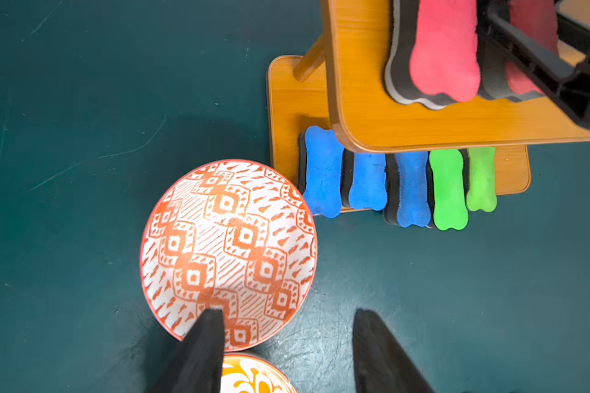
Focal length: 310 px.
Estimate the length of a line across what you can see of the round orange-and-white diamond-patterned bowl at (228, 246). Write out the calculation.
True size ≈ 11.6 cm
Opposite edges: (144, 232), (313, 275)
Size in pixels = √((313 − 144)² + (275 − 232)²) = 174 px
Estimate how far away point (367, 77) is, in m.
0.147
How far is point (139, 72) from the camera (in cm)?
25.4
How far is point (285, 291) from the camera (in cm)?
22.6
